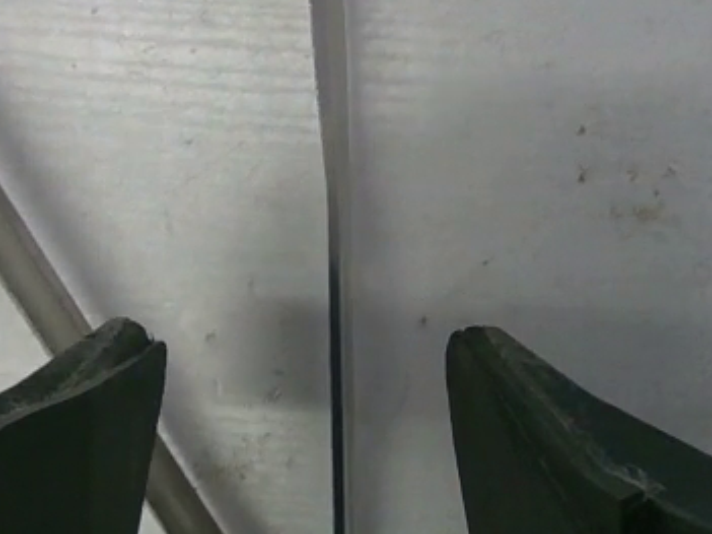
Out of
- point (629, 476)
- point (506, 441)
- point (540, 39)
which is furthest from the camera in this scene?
point (540, 39)

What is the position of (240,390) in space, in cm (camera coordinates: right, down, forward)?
(-2.5, 2.7, 19.3)

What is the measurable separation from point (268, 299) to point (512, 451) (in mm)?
90

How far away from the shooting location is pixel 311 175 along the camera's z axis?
0.606 feet

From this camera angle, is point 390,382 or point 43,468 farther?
point 390,382

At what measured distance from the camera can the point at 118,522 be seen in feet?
0.40

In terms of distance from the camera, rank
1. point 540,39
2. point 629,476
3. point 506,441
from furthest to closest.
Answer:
point 540,39 → point 506,441 → point 629,476

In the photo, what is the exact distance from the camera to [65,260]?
0.627 feet

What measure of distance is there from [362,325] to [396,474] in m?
0.03

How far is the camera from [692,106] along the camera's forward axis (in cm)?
17.7

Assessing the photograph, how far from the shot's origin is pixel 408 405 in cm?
19.1

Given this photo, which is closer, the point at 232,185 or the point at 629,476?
the point at 629,476

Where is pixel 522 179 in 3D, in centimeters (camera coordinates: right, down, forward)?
(3.4, -1.8, 18.2)

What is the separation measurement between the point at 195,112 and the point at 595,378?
0.10 meters

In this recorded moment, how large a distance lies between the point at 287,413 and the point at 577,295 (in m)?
0.07

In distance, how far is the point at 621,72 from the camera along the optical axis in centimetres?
17.7

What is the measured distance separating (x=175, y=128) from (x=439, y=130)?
0.06 metres

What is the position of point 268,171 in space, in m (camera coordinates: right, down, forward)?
(-0.019, -0.020, 0.185)

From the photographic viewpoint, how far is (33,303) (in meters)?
0.19

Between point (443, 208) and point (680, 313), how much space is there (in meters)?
0.05

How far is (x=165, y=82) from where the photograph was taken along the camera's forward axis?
0.602 ft

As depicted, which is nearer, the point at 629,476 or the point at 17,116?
the point at 629,476

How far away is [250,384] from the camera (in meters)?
0.19
